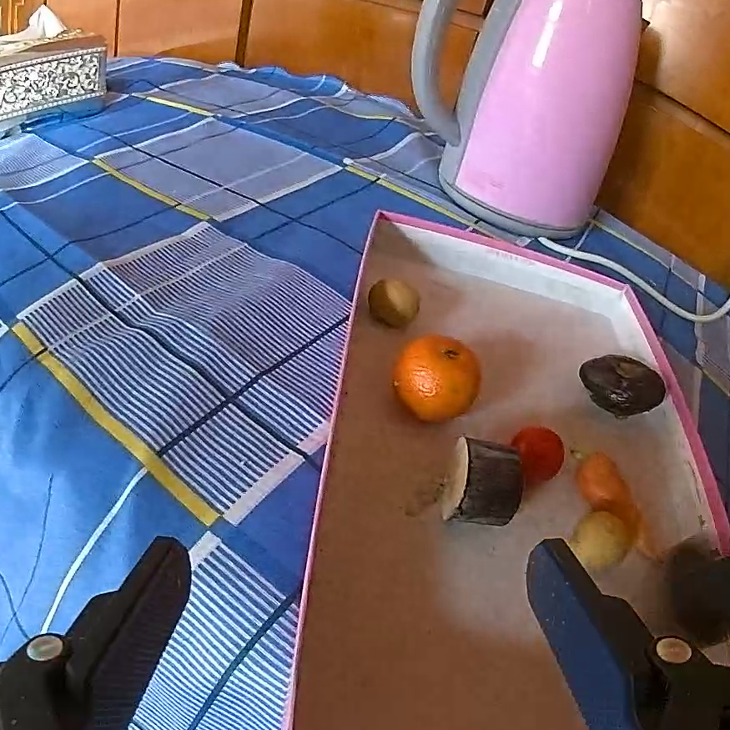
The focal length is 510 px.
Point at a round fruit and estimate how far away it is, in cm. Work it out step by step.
Position in the image: (437, 372)
Edge pixels: (392, 378), (480, 378)
Apparent size = 480 − 392 = 88 px
True size ≈ 3.8 cm
Depth = focal length × true size ÷ apparent size = 510 × 3.8 ÷ 88 = 22.0 cm
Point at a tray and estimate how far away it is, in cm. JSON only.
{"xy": [424, 669], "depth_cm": 15.9}
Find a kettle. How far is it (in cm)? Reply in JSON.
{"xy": [530, 134], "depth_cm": 34.4}
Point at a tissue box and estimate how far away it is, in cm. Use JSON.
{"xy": [25, 82], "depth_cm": 37.8}
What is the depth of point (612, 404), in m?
0.25
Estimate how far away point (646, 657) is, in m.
0.07
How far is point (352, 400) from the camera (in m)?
0.23
